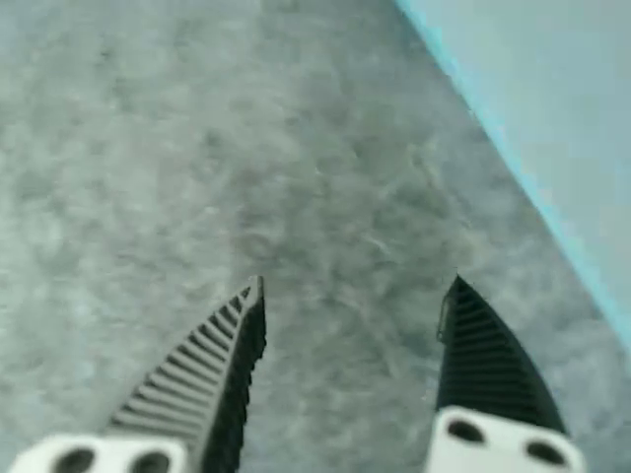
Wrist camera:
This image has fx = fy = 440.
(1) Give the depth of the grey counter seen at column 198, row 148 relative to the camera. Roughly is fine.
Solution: Along the camera's viewing axis, the grey counter seen at column 198, row 148 is 16 centimetres out.
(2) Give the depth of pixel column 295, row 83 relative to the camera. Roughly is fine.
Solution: Along the camera's viewing axis, pixel column 295, row 83 is 16 centimetres out.
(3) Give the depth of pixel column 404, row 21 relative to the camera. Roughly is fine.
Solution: Along the camera's viewing axis, pixel column 404, row 21 is 16 centimetres out.
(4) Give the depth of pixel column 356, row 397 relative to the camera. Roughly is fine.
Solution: Along the camera's viewing axis, pixel column 356, row 397 is 15 centimetres out.
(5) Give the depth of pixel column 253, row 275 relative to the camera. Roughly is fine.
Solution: Along the camera's viewing axis, pixel column 253, row 275 is 15 centimetres out.
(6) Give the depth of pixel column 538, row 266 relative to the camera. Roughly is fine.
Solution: Along the camera's viewing axis, pixel column 538, row 266 is 16 centimetres out.
